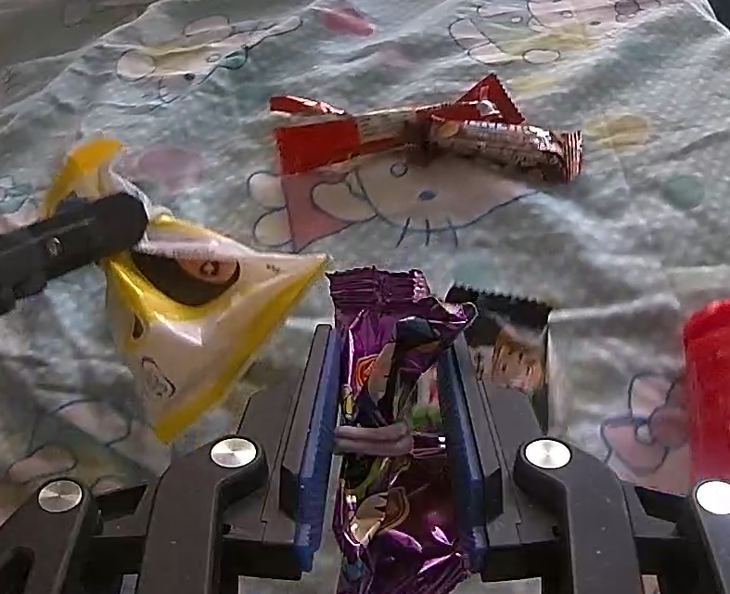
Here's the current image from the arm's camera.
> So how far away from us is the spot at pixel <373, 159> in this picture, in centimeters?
25.1
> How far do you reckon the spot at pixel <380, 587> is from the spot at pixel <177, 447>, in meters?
0.112
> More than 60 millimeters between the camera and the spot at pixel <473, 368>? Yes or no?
yes
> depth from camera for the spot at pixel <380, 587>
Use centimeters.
9.8
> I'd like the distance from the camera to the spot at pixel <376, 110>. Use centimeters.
27.3
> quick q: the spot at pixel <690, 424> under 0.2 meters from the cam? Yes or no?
yes
